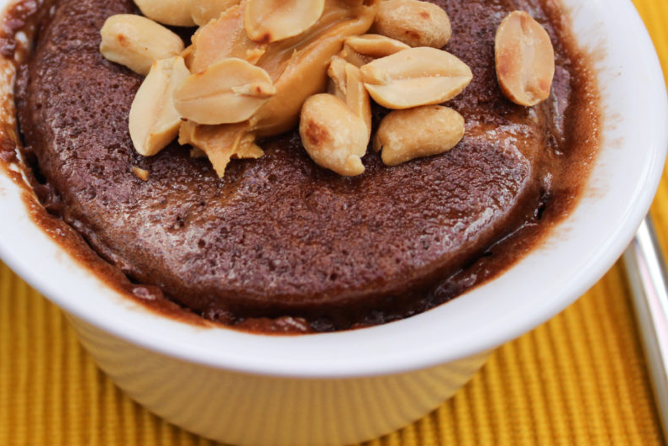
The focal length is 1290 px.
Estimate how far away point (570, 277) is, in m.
0.146
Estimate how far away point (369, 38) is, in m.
0.162
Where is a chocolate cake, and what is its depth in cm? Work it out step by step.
Position in the image: (281, 193)
Endpoints: (18, 103), (591, 151)
Apparent size = sqrt((591 - 18)**2 + (151 - 103)**2) = 575 px
Actual size ~ 7.1 cm
Distance = focal length * actual size / apparent size = 1290 * 7.1 / 575 = 15.9 cm
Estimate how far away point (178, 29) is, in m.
0.174
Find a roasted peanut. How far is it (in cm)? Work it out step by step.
Position in the image: (416, 77)
Endpoints: (365, 82), (470, 72)
Apparent size = sqrt((470 - 365)**2 + (82 - 72)**2) = 105 px
Actual size ~ 1.3 cm
Distance = focal length * actual size / apparent size = 1290 * 1.3 / 105 = 16.0 cm
